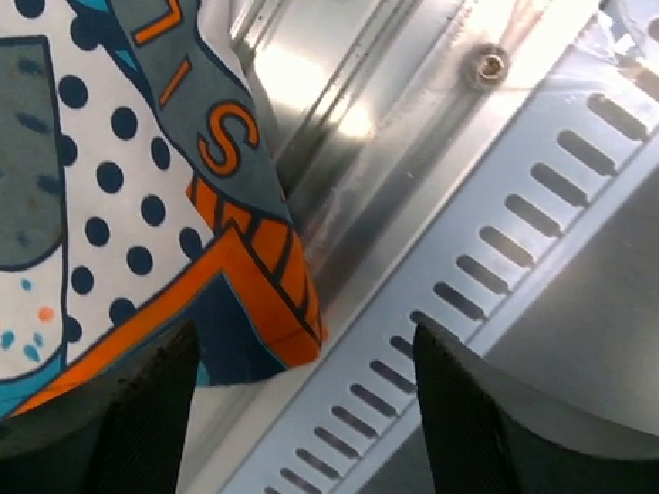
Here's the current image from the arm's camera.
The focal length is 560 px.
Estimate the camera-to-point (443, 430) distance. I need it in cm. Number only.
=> 11.7
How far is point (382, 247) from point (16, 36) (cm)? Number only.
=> 13.7
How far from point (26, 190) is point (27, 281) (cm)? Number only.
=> 3.5
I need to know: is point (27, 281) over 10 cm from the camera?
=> Yep.
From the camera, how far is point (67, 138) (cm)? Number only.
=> 18.8
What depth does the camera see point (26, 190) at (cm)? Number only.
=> 19.4
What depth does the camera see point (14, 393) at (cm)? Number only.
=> 21.2
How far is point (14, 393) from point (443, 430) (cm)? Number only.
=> 17.6
